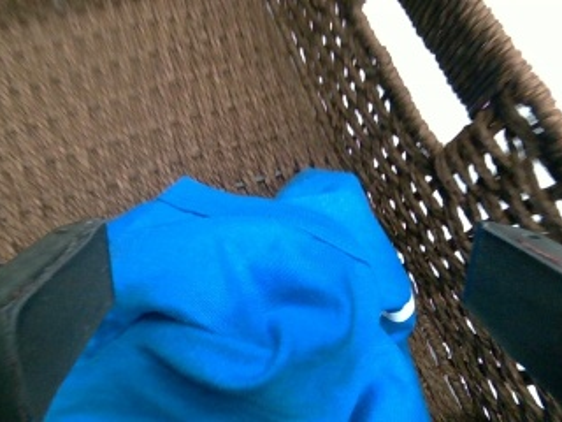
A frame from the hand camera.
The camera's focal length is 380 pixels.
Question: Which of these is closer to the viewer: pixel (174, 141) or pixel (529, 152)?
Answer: Pixel (529, 152) is in front.

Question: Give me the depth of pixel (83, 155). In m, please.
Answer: Looks like 0.208m.

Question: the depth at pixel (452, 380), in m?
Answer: About 0.198m.

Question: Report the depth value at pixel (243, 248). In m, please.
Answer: 0.126m.

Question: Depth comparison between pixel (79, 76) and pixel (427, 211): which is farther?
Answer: Pixel (79, 76), it's more distant.

